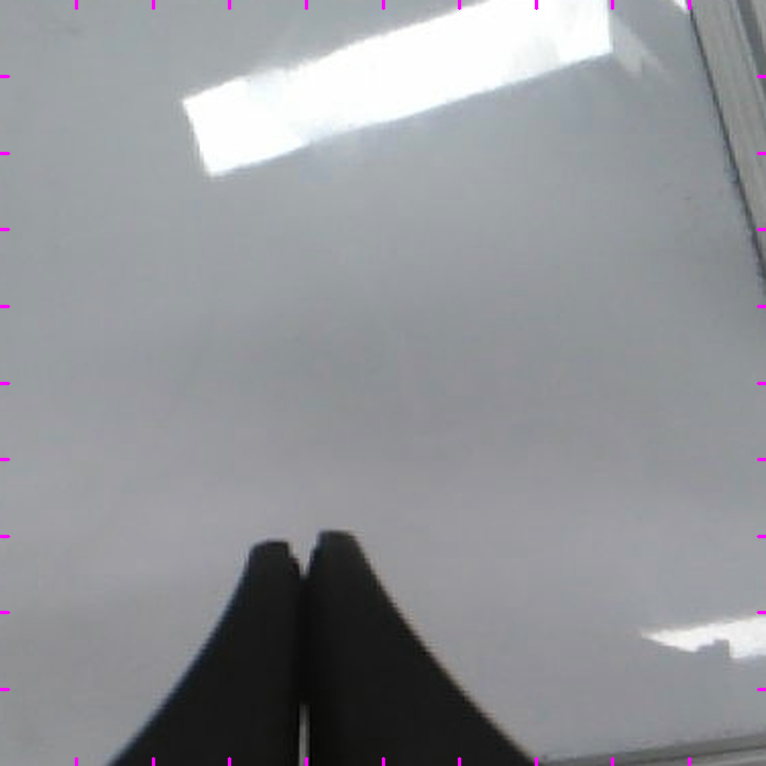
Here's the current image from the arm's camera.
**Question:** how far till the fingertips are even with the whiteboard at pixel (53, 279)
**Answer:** The whiteboard at pixel (53, 279) is 13.6 cm ahead.

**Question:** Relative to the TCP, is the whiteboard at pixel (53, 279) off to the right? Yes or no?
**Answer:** no

